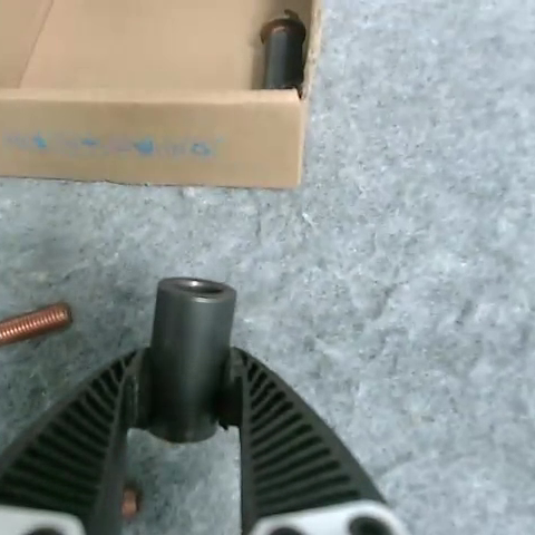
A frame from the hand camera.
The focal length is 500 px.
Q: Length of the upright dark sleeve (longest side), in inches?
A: 1.6 in, roughly.
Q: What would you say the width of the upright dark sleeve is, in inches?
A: Something like 0.7 in.
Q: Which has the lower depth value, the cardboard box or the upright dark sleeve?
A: The upright dark sleeve, it seems.
